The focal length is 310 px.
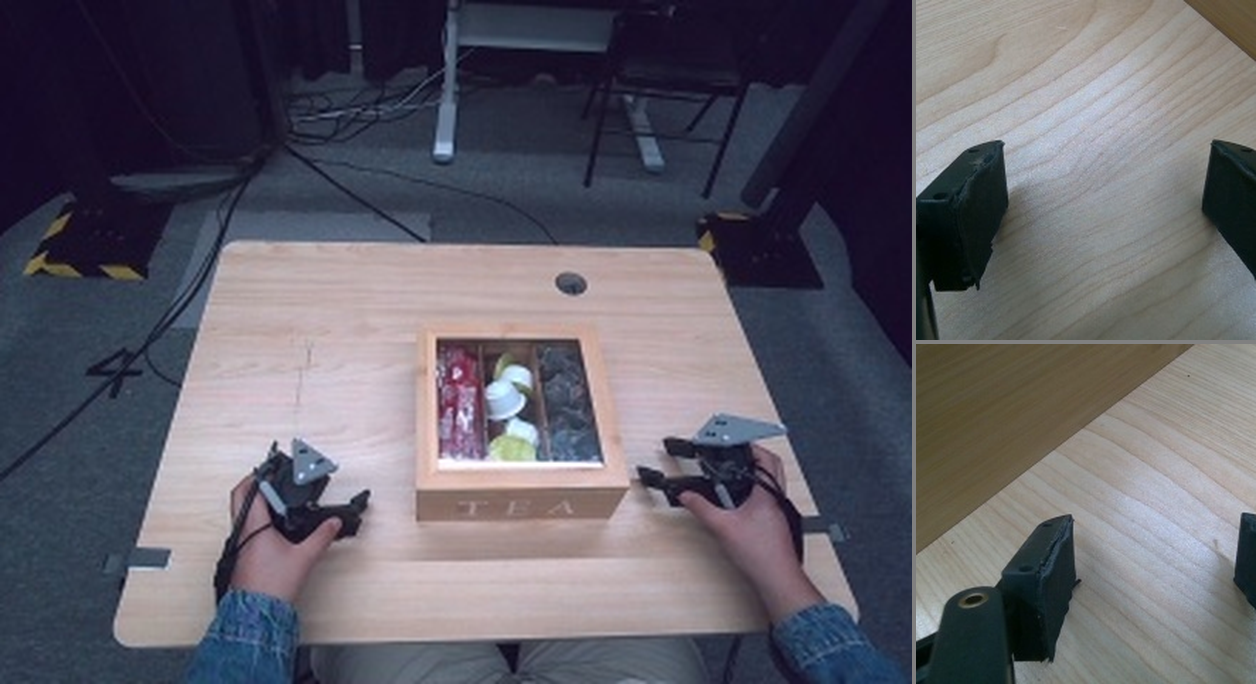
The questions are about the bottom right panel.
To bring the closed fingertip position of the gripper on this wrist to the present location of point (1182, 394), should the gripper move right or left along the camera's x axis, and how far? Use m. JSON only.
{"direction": "right", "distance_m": 0.025}

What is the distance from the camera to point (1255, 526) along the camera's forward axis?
0.076 m

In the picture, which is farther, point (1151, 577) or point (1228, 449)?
point (1228, 449)

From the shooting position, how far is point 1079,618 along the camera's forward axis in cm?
10.1

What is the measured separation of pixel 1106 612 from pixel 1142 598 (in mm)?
13

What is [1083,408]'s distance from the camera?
13.8cm

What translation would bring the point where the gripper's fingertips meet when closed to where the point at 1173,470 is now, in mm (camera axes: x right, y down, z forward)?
(12, -25, 17)

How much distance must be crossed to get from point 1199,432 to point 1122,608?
0.287 ft

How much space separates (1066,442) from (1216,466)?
0.067 metres

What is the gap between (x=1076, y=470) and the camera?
13.3 centimetres

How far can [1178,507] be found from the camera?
117mm

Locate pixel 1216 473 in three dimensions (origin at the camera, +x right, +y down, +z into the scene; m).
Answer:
(0.055, -0.017, 0.123)

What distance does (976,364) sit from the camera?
95 mm

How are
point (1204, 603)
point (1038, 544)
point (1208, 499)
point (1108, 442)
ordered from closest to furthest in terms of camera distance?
point (1038, 544), point (1204, 603), point (1208, 499), point (1108, 442)

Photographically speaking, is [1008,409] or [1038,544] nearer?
[1038,544]

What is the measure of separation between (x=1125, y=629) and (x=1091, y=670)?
15 mm

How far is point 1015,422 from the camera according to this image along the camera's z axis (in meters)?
0.117

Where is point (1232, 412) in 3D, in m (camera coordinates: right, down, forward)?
(0.071, -0.049, 0.141)

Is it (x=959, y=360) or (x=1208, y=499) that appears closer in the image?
(x=959, y=360)

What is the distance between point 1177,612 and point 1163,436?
0.259 ft

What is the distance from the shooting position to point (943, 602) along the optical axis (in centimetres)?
11.0

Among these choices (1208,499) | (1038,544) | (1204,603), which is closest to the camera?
(1038,544)

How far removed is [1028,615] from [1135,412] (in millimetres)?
114

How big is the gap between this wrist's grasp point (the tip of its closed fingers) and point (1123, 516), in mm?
14

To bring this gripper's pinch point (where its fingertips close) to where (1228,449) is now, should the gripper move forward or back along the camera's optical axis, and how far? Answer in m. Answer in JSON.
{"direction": "forward", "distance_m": 0.019}

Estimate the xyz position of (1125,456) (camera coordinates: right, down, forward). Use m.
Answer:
(0.017, -0.025, 0.134)

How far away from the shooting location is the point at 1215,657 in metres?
0.089
